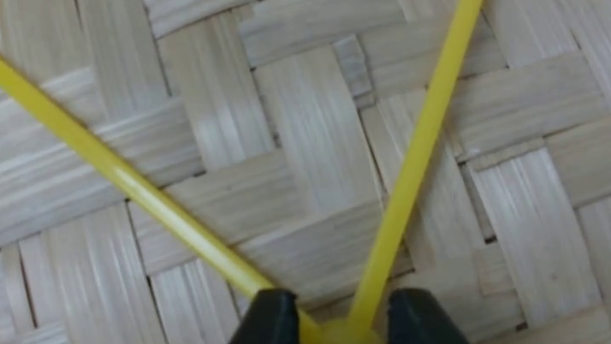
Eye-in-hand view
Is the gap between the camera and point <564, 148> smaller than 0.3 m?
Yes.
Depth to the woven lid near <266, 105>, please.
I'd estimate 0.122 m.
What's the distance to point <443, 340> from the camera position?
About 0.096 m.
In this picture, how far from the camera is point <199, 88>?
Maybe 0.123 m.
Let me know the depth of point <489, 185>.
Point <489, 185> sits about 0.122 m away.
How far from the camera would you say point <445, 201> is?
Maybe 0.121 m.
Distance between point <489, 185> and the woven lid near <266, 105> please
My estimate is 0.037 m.
